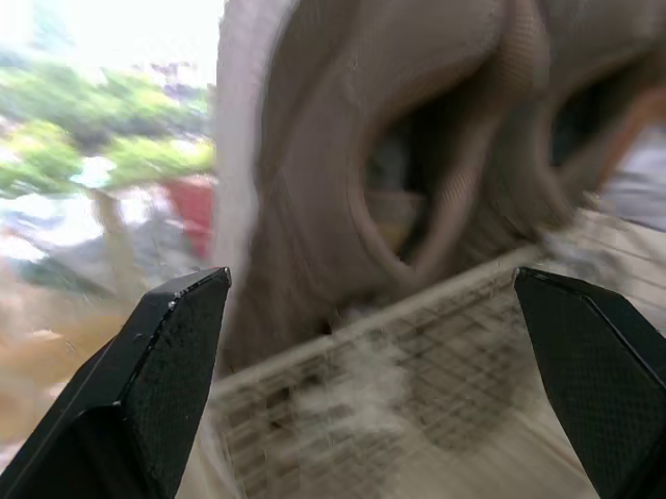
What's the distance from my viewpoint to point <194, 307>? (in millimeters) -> 81
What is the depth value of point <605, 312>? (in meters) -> 0.071
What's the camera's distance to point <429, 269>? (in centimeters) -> 14.3
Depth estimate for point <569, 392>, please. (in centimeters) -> 7.9
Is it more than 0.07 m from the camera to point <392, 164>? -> yes
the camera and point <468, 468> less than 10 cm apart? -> no
